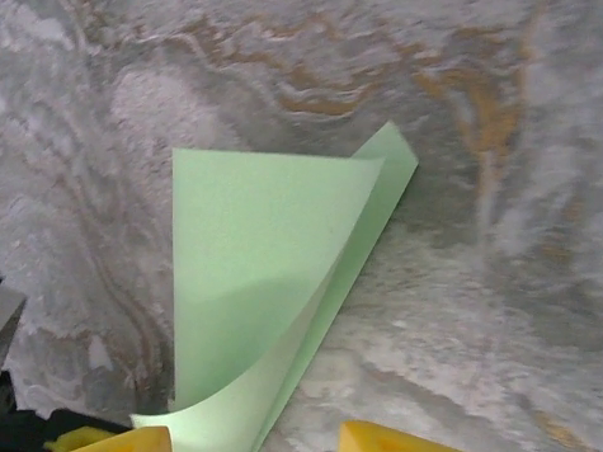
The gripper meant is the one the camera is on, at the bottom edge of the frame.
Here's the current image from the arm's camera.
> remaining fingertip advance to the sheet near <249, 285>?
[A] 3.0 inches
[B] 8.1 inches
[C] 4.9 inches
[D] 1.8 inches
A
